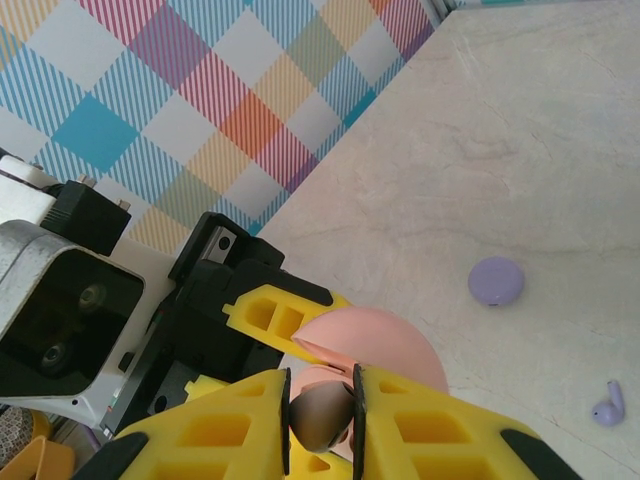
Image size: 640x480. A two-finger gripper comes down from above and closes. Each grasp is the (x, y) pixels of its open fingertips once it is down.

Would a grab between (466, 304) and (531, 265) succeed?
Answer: Yes

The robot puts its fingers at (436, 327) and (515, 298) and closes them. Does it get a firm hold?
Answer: No

